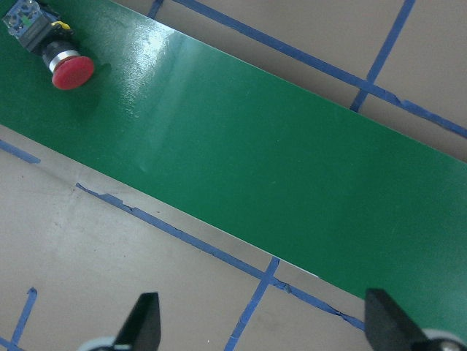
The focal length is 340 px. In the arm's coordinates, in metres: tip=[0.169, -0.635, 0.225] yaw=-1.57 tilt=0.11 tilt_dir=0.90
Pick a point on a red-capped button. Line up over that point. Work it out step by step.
Red-capped button: at (75, 71)
Spot straight below the gripper: (263, 229)
Error right in the image ≈ -0.162 m
Error up in the image ≈ 0.147 m
Image right, in the arm's axes = (cos(yaw), sin(yaw)) = (cos(-1.57), sin(-1.57)) = (0.001, -1.000)
Image up, in the arm's axes = (-sin(yaw), cos(yaw)) = (1.000, 0.001)
Move = error right × image right + error up × image up = -0.162 × (0.001, -1.000) + 0.147 × (1.000, 0.001) = (0.147, 0.162) m
Target = tip + move = (0.169, -0.635) + (0.147, 0.162) = (0.316, -0.473) m
Distance to move = √(0.147² + 0.162²) = 0.219 m
Already lined up (within 0.02 m)? 0.219 ≥ 0.02, so no
